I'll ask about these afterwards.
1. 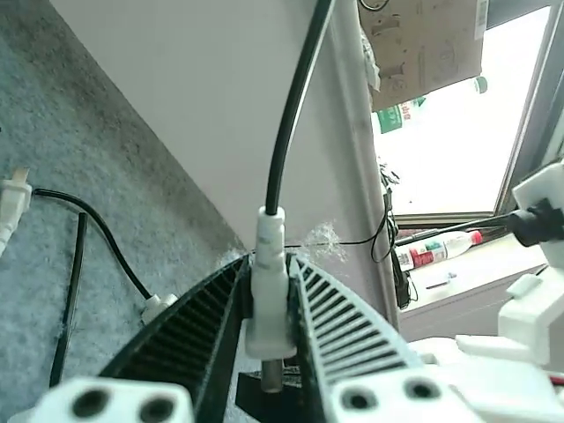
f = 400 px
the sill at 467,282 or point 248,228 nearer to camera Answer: Point 248,228
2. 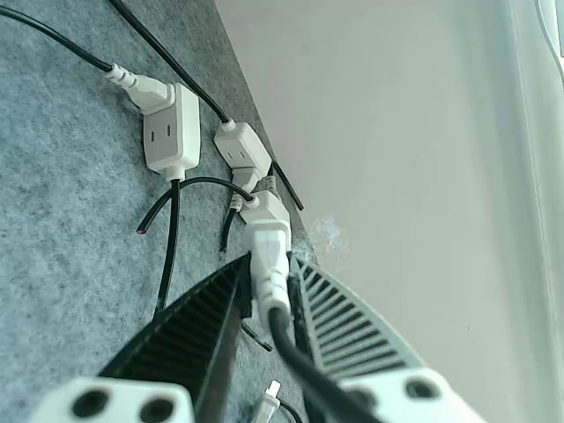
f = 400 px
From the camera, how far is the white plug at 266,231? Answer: 5.2 inches
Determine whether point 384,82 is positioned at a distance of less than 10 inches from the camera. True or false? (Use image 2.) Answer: False
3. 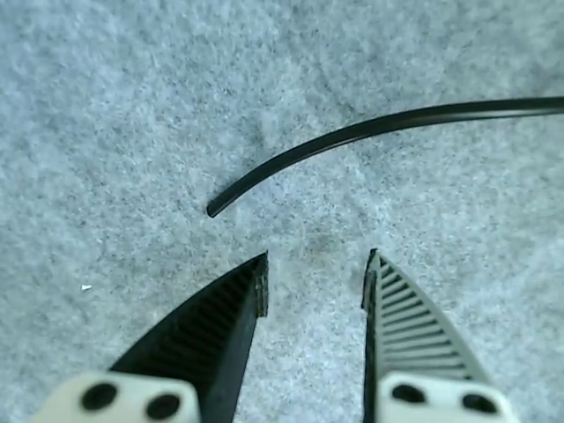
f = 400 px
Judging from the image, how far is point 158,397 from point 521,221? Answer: 4.9 inches
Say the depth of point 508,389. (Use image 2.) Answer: 20.2 inches
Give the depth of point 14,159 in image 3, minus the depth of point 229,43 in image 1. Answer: -11.8 inches
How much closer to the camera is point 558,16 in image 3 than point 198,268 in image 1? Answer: 15.3 inches
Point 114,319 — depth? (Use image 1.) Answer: 11.4 inches
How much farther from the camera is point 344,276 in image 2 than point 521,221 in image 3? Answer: 13.9 inches
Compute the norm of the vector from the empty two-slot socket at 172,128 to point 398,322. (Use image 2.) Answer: 15.6 inches
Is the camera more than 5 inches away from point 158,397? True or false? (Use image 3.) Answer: False
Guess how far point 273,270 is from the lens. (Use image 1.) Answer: 4.5 inches
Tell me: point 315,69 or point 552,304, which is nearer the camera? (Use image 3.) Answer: Point 315,69
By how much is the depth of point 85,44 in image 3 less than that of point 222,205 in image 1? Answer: 20.0 inches
